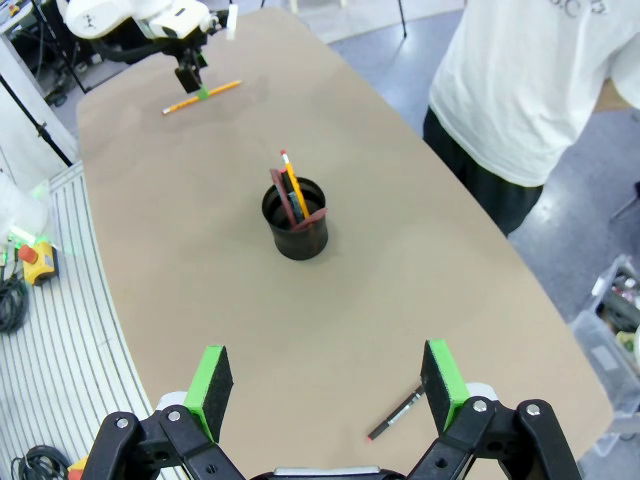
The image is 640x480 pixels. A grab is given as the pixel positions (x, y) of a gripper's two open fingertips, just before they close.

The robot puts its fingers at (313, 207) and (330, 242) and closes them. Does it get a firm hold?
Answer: Yes

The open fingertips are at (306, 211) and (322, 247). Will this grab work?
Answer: Yes

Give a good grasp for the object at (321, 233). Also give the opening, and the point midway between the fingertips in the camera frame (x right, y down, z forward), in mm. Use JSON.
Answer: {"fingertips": [[267, 237], [332, 222]], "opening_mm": 87, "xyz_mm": [-25, -26, 475]}

